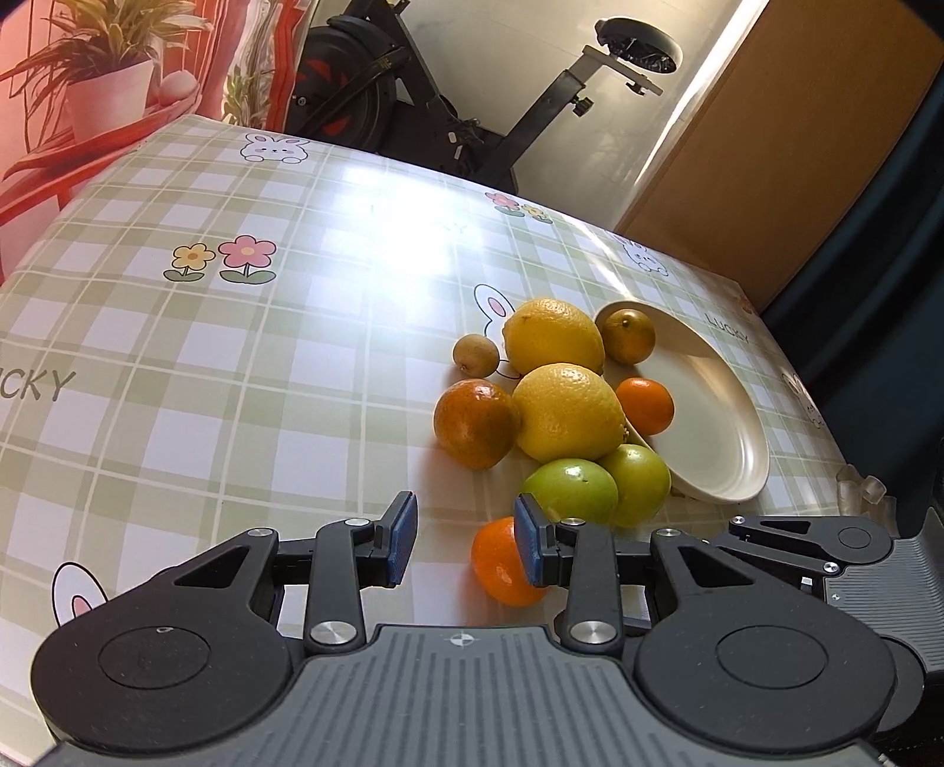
(1) To bring the cream plate at (715, 454) to the middle of the view, should the image content be dragged left or right?
Solution: left
(2) If you crop this photo a little at a time from the bottom edge, which of the small orange at (496, 563) or the lemon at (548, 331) gets cut off first?
Solution: the small orange
(3) Which thirds line could the cream plate at (715, 454) reach without crossing the centre of the frame: right or left?
Solution: right
